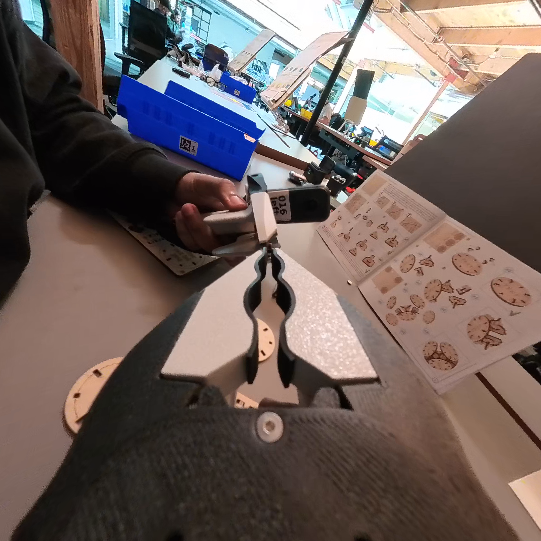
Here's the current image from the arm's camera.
[request] Compute the depth of the table at [88, 292] in camera coordinates. [feet]
[reply] 0.7 ft
[request] Identify whichever of pixel [533, 30] and pixel [468, 397] lies farther from the camera.
[reply] pixel [533, 30]
[request] What is the direct line distance between the table at [88, 292] and pixel [533, 30]? [feet]
[reply] 22.9 ft
[request] Give me the range from the camera to pixel [509, 12]. [feet]
[reply] 12.2 ft
